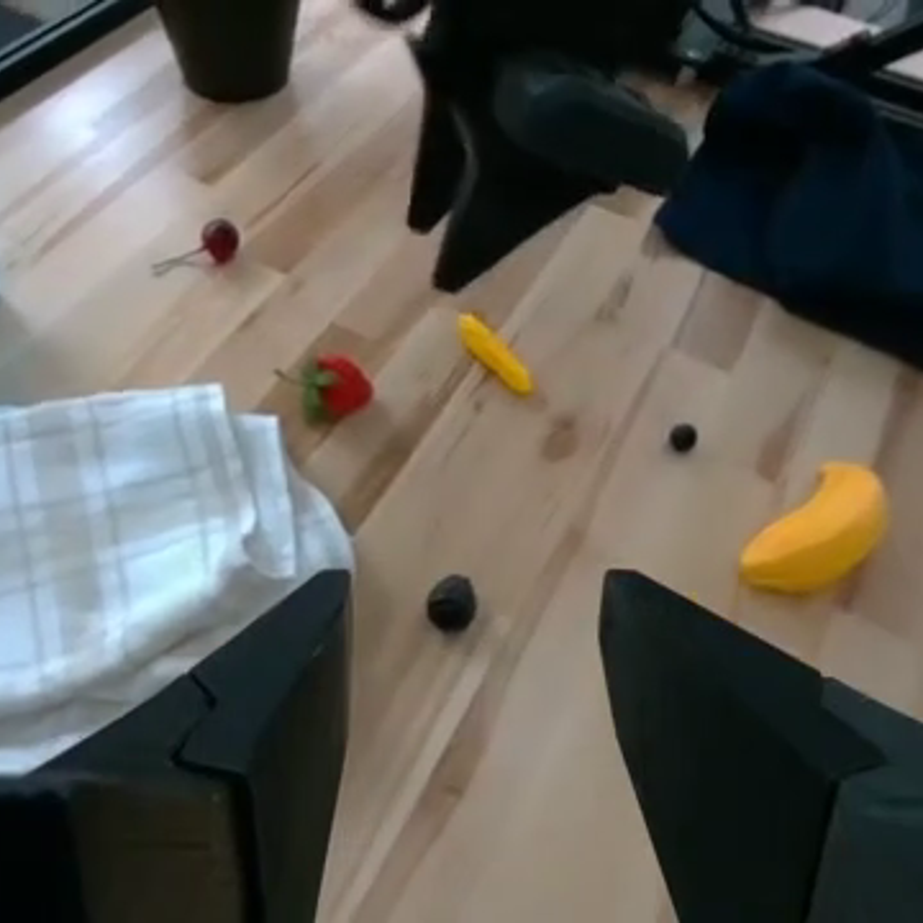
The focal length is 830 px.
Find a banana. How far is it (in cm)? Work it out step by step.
Pixel: (811, 547)
Opposite edges: (793, 511), (852, 568)
Span in the image = √((852 - 793)² + (568 - 511)²) = 82 px
True span ≈ 3.7 cm
Distance = focal length × true span / span in the image = 830 × 3.7 / 82 = 37.5 cm
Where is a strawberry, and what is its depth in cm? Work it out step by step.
Pixel: (339, 393)
Opposite edges: (304, 399), (361, 370)
Span in the image = √((361 - 304)² + (399 - 370)²) = 64 px
True span ≈ 3.4 cm
Distance = focal length × true span / span in the image = 830 × 3.4 / 64 = 44.1 cm
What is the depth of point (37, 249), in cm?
51.2
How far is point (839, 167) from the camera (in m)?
0.527
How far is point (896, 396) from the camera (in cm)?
49.3
